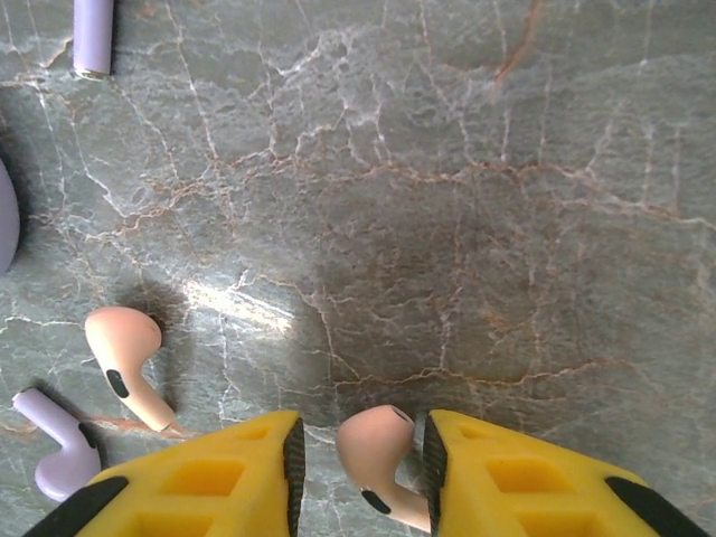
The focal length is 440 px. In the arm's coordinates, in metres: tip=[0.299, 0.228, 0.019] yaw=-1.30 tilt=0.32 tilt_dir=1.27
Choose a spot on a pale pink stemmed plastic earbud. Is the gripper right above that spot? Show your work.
Pale pink stemmed plastic earbud: pixel (375, 459)
Going straight down, the gripper lands at: (364, 429)
Offset right in the image ≈ 0.004 m
Offset up in the image ≈ -0.002 m
Image right, in the arm's axes = (cos(yaw), sin(yaw)) = (cos(-1.30), sin(-1.30)) = (0.267, -0.964)
Image up, in the arm's axes = (-sin(yaw), cos(yaw)) = (0.964, 0.267)
Move = offset right × image right + offset up × image up = 0.004 × (0.267, -0.964) + (-0.002) × (0.964, 0.267) = (-0.001, -0.004) m
Target = tip + move = (0.299, 0.228) + (-0.001, -0.004) = (0.298, 0.224) m
Length of the move = √((-0.001)² + (-0.004)²) = 0.004 m
Lined up (within 0.02 m)? 0.004 < 0.02, so yes
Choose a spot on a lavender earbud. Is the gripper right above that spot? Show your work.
Lavender earbud: pixel (72, 461)
Going straight down, the gripper lands at: (364, 429)
Offset right in the image ≈ -0.077 m
Offset up in the image ≈ -0.021 m
Image right, in the arm's axes = (cos(yaw), sin(yaw)) = (cos(-1.30), sin(-1.30)) = (0.267, -0.964)
Image up, in the arm's axes = (-sin(yaw), cos(yaw)) = (0.964, 0.267)
Move = offset right × image right + offset up × image up = -0.077 × (0.267, -0.964) + (-0.021) × (0.964, 0.267) = (-0.041, 0.069) m
Target = tip + move = (0.299, 0.228) + (-0.041, 0.069) = (0.258, 0.297) m
Length of the move = √((-0.041)² + 0.069²) = 0.080 m
Lined up (within 0.02 m)? 0.080 ≥ 0.02, so no
